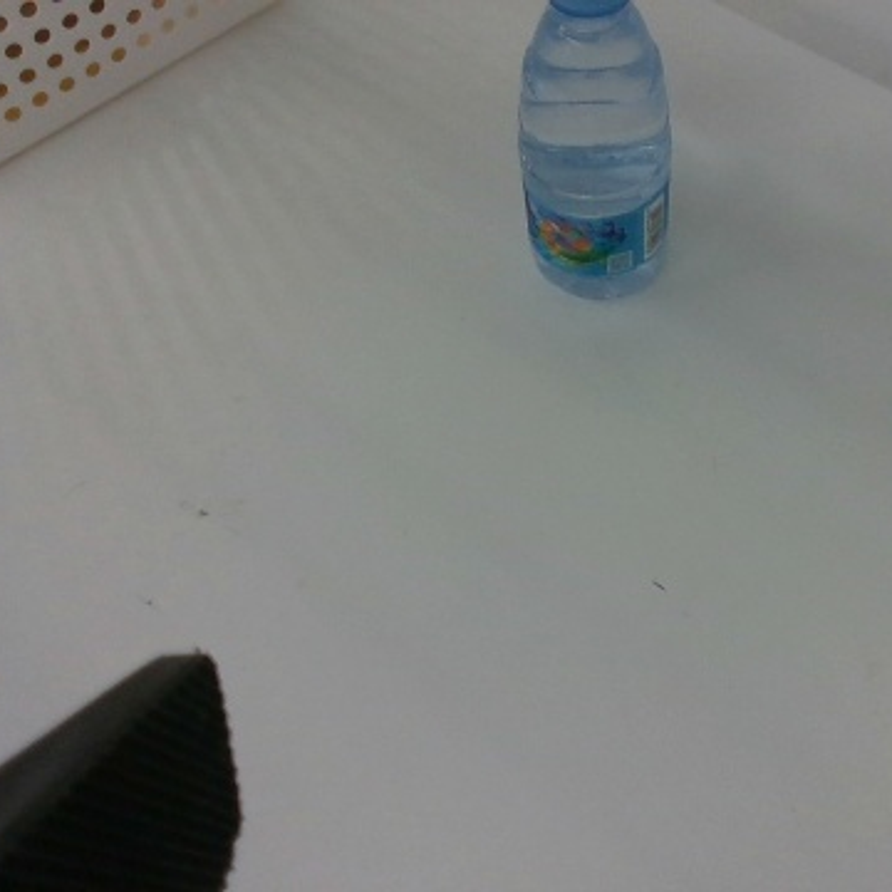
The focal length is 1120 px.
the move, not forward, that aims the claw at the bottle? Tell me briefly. That's 0.008 m left and 0.027 m up.
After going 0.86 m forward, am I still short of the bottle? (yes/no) No
